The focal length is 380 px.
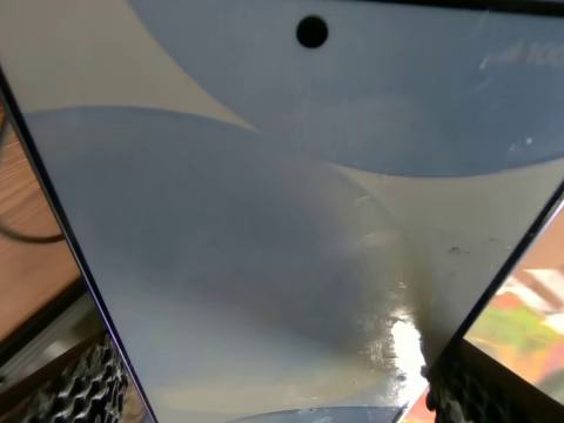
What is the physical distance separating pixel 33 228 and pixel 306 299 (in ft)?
0.880

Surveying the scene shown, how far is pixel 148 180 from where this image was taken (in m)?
0.056

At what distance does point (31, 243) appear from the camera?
279 millimetres

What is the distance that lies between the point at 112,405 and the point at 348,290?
0.200 feet

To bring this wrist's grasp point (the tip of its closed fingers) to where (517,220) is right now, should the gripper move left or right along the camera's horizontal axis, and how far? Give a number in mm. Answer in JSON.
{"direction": "right", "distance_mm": 35}

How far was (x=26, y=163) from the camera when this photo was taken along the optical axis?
0.219m

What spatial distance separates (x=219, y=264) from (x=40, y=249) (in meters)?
0.290

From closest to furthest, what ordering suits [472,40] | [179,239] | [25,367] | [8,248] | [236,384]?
[472,40]
[179,239]
[236,384]
[8,248]
[25,367]

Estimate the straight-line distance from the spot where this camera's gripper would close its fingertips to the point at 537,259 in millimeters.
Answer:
1038

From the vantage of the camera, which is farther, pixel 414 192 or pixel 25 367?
pixel 25 367

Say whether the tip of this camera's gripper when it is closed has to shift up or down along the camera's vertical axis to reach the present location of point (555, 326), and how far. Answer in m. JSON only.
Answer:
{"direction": "down", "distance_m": 0.270}

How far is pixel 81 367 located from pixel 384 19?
7.8 centimetres

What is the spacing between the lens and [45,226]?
11.06 inches

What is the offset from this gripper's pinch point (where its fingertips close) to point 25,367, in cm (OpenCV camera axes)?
(-24.9, 11.8, 27.3)

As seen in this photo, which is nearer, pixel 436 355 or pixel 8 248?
pixel 436 355

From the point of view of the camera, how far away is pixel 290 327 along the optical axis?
77mm

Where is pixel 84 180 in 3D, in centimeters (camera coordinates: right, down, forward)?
(-2.9, -0.5, 5.6)

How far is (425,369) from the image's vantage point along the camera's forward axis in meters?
0.085

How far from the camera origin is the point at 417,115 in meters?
0.048

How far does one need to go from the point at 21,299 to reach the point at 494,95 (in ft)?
1.251

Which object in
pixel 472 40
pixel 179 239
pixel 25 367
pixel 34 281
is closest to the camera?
pixel 472 40

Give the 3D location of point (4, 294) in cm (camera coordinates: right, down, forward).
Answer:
(-21.3, 6.3, 29.0)

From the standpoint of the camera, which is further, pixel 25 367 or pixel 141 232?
pixel 25 367

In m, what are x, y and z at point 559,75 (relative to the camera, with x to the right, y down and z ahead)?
(0.032, -0.016, 0.044)

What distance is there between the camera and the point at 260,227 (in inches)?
2.39

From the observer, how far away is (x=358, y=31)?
4.2cm
